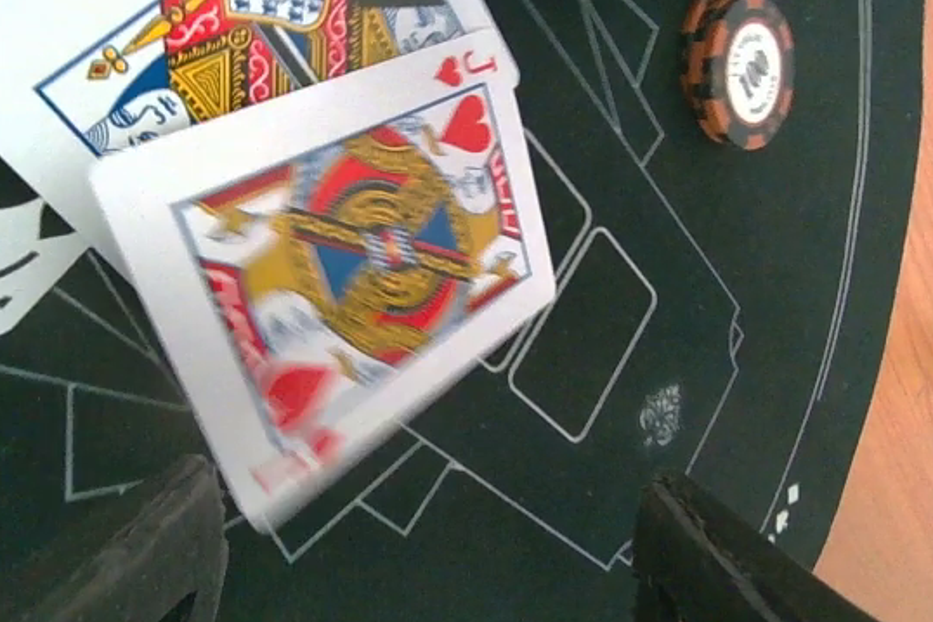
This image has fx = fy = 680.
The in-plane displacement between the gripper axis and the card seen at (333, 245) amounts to 1.9 centimetres to the left and 2.2 centimetres up.
